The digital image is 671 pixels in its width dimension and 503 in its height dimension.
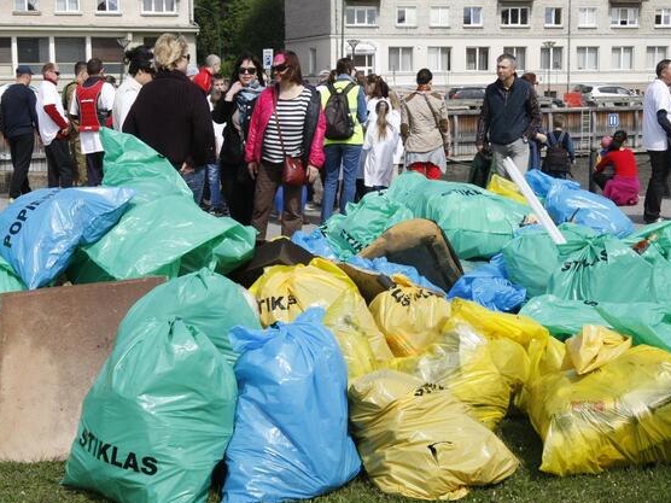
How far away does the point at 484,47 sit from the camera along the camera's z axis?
65.2 metres

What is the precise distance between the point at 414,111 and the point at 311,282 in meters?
6.42

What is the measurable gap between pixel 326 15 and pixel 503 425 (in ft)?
199

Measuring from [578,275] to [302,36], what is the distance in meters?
62.6

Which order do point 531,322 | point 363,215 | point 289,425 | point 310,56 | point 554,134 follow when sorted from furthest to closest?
point 310,56 → point 554,134 → point 363,215 → point 531,322 → point 289,425

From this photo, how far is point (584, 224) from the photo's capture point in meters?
7.56

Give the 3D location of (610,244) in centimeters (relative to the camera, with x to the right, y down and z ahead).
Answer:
(156, -4, 596)

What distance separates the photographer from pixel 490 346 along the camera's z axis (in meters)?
4.64

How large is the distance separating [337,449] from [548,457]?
816 millimetres

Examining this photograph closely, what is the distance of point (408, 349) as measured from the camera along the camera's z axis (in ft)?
16.1

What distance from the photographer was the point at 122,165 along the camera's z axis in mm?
6146

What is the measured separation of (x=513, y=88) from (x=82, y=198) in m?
6.08

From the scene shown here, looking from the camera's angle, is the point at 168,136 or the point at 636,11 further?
the point at 636,11

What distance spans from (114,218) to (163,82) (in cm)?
236

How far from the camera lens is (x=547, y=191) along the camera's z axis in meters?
8.23

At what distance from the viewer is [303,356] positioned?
13.1 ft

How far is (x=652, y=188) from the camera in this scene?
1124cm

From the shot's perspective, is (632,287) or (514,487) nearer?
(514,487)

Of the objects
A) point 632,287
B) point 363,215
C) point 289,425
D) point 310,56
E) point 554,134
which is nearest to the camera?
point 289,425

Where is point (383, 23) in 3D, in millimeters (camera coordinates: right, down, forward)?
(2916, -13968, 63674)

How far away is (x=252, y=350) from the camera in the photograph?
13.5 feet

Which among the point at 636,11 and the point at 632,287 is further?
the point at 636,11

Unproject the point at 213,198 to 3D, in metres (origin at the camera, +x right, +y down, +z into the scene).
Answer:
(-1.40, -0.61, 11.85)
